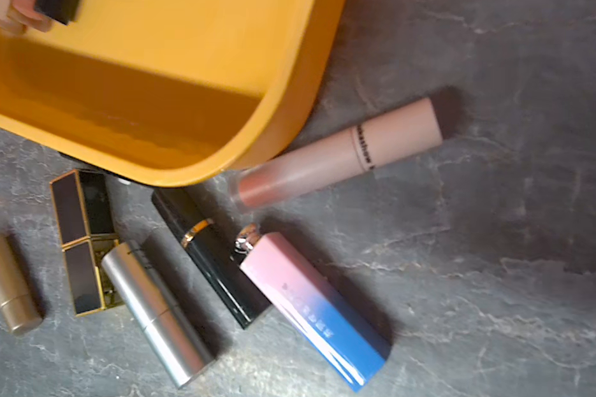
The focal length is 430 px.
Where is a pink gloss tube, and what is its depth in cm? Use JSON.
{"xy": [414, 127], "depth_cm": 16.4}
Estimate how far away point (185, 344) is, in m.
0.212
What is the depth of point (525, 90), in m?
0.163
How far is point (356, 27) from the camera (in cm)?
19.1
